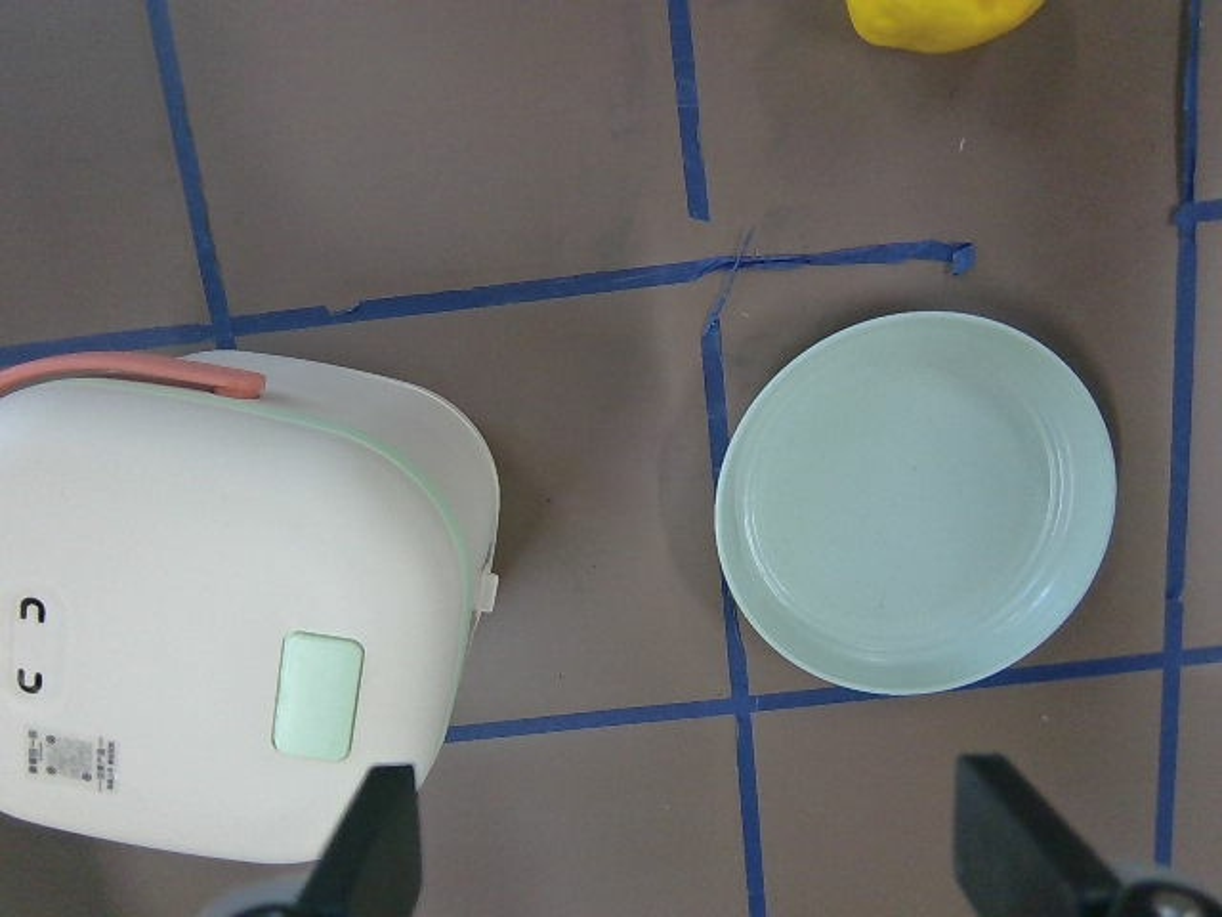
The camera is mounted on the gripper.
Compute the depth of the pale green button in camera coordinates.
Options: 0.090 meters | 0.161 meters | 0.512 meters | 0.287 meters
0.287 meters
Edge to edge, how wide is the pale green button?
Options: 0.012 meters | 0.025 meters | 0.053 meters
0.025 meters
